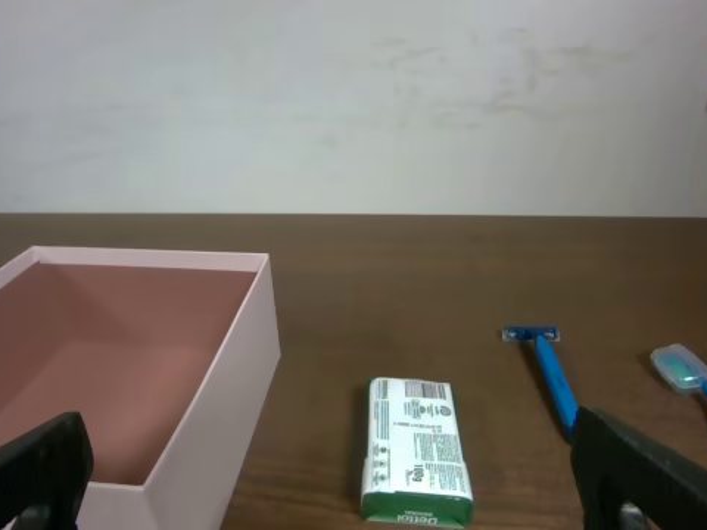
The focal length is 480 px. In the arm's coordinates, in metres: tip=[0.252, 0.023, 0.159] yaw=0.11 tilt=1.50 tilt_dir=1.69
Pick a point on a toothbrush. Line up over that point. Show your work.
Toothbrush: at (684, 370)
Where the gripper would land: below the image
Offset right in the image ~ 0.245 m
Offset up in the image ~ 0.189 m
Image right, in the arm's axes = (cos(yaw), sin(yaw)) = (cos(0.11), sin(0.11)) = (0.994, 0.110)
Image up, in the arm's axes = (-sin(yaw), cos(yaw)) = (-0.110, 0.994)
Move = offset right * image right + offset up * image up = 0.245 * (0.994, 0.110) + 0.189 * (-0.110, 0.994) = (0.223, 0.215) m
New position = tip + move = (0.252, 0.023) + (0.223, 0.215) = (0.475, 0.238) m
Length of the move = sqrt(0.223**2 + 0.215**2) = 0.310 m
Already lined up (within 0.02 m)? 0.310 >= 0.02, so no
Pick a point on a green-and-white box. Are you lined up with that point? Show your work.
Green-and-white box: at (416, 479)
Where the gripper would land: below the image
Offset right in the image ~ 0.043 m
Offset up in the image ~ 0.098 m
Image right, in the arm's axes = (cos(yaw), sin(yaw)) = (cos(0.11), sin(0.11)) = (0.994, 0.110)
Image up, in the arm's axes = (-sin(yaw), cos(yaw)) = (-0.110, 0.994)
Move = offset right * image right + offset up * image up = 0.043 * (0.994, 0.110) + 0.098 * (-0.110, 0.994) = (0.032, 0.102) m
New position = tip + move = (0.252, 0.023) + (0.032, 0.102) = (0.284, 0.125) m
Length of the move = sqrt(0.032**2 + 0.102**2) = 0.107 m
Lined up (within 0.02 m)? 0.107 >= 0.02, so no
